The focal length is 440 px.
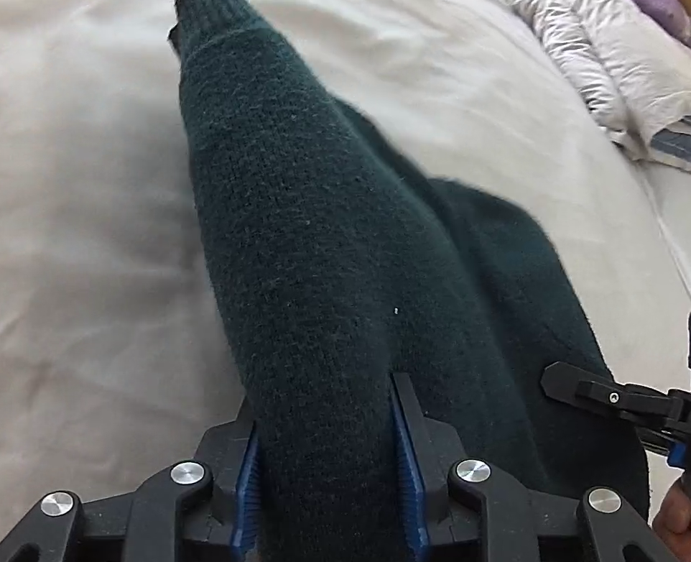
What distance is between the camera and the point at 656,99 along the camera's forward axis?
728mm

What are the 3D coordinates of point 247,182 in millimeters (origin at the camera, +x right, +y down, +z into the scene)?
(-27, -27, 115)

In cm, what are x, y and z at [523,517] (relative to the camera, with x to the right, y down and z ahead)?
(3.0, 4.0, 6.2)

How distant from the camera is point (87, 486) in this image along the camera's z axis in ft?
0.40

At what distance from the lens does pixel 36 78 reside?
167 mm

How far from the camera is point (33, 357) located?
0.13m

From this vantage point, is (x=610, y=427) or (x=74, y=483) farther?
(x=610, y=427)

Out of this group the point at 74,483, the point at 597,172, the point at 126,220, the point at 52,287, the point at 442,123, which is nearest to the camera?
the point at 74,483

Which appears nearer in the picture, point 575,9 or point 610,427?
point 610,427

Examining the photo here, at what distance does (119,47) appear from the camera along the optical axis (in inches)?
8.07

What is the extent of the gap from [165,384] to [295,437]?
0.274ft

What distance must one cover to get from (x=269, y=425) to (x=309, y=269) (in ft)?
0.13

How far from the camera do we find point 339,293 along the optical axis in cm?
11.1

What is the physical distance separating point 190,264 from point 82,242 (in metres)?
0.05

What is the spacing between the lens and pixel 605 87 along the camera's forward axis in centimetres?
83.4

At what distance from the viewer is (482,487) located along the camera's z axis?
7.0 cm

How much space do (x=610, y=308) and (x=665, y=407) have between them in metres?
0.30

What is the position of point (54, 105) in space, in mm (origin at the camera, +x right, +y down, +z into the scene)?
(-143, -86, 170)

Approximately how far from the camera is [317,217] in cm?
11.5

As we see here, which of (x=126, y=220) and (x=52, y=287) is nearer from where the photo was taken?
(x=52, y=287)

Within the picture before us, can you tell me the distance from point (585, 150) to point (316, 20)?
55.6 centimetres

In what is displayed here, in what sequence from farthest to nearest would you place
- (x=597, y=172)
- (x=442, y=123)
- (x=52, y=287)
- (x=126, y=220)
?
(x=597, y=172) > (x=442, y=123) > (x=126, y=220) > (x=52, y=287)
